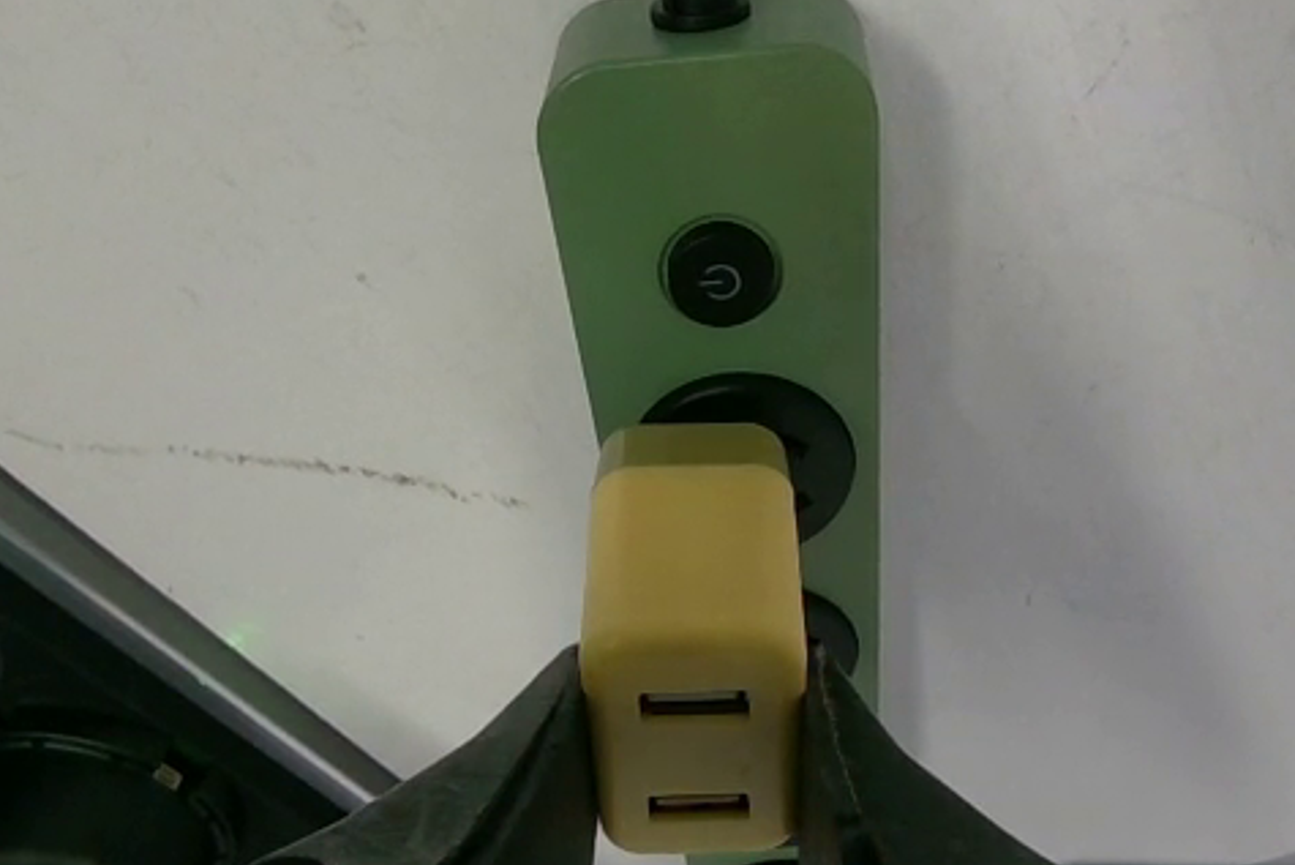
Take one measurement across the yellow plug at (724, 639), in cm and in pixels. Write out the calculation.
Real span ≈ 2.6 cm
Opposite edges: (582, 639), (802, 639)
Span in the image = 802 - 582 = 220 px
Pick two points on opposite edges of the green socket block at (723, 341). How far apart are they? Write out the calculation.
Real span ≈ 4.5 cm
Opposite edges: (578, 343), (875, 340)
Span in the image = √((875 - 578)² + (343 - 340)²) = 297 px
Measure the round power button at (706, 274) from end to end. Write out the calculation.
Real span ≈ 1.7 cm
Opposite edges: (663, 274), (781, 274)
Span in the image = 781 - 663 = 118 px
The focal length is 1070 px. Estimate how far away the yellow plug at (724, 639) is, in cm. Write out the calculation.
Depth = focal length · real span / span in the image = 1070 · 2.6 / 220 = 12.6 cm
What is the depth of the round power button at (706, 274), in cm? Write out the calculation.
Depth = focal length · real span / span in the image = 1070 · 1.7 / 118 = 15.4 cm
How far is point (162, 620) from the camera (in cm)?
24.3
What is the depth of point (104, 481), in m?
0.22
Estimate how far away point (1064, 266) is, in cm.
18.5
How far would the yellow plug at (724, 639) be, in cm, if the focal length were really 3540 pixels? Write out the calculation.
Depth = focal length · real span / span in the image = 3540 · 2.6 / 220 = 41.8 cm
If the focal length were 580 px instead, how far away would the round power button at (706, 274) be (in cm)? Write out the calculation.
Depth = focal length · real span / span in the image = 580 · 1.7 / 118 = 8.4 cm
